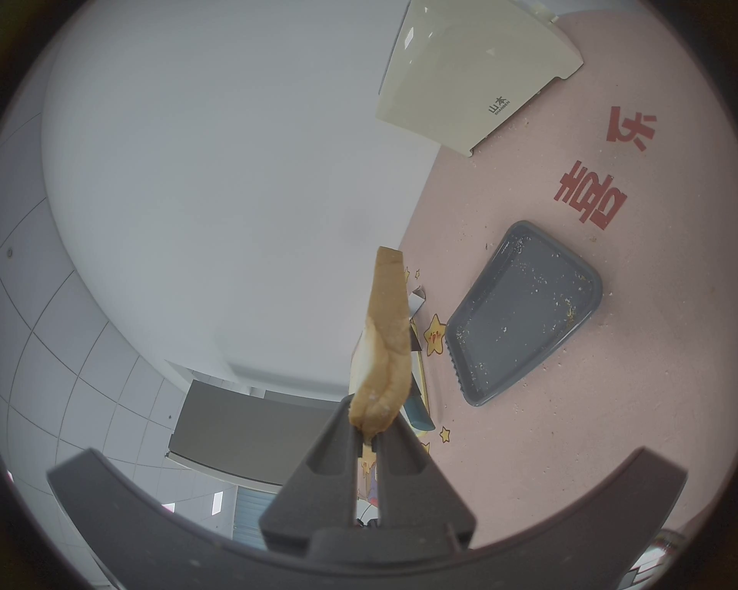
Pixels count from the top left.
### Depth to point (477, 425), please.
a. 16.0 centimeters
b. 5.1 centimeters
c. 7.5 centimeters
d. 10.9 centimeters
a.

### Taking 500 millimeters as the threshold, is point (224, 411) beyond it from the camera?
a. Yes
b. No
a.

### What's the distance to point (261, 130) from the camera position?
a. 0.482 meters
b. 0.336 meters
b.

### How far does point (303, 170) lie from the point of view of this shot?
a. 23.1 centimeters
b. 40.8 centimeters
b.

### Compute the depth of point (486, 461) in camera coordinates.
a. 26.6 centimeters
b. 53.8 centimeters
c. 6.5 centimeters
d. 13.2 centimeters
d.

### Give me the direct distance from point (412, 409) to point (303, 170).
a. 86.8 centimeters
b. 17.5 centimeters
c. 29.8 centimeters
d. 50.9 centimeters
d.

